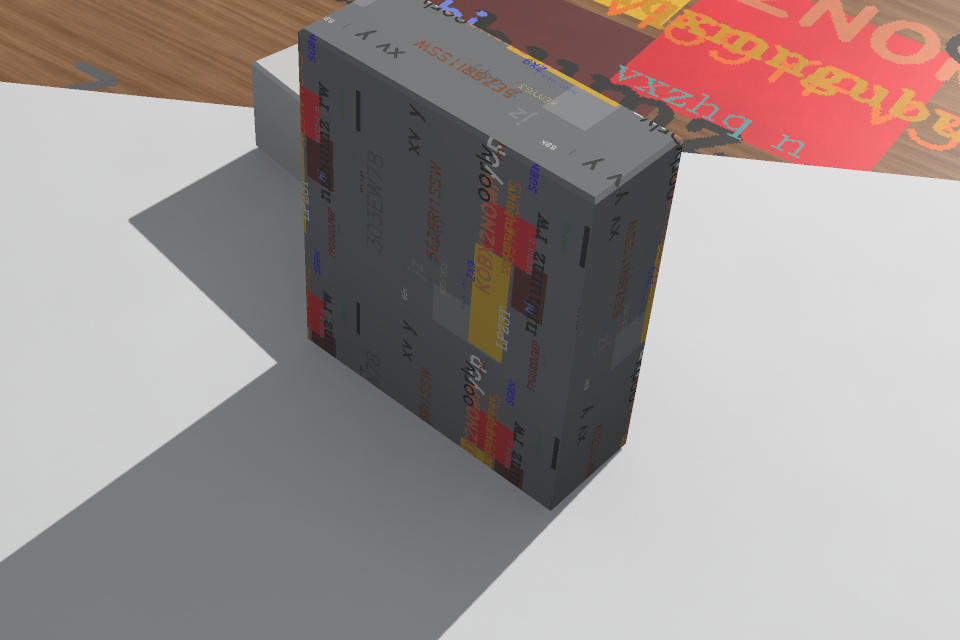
1. Estimate the distance that separates the box at (480, 236) and pixel (525, 45). Round it.
Around 0.17 m, point to point.
2. Of the two, pixel (742, 26) and the box at (480, 236), which one is farther back?
It's pixel (742, 26).
3. Please determine whether pixel (674, 246) is closer to the camera than pixel (583, 416). Yes or no?
No.
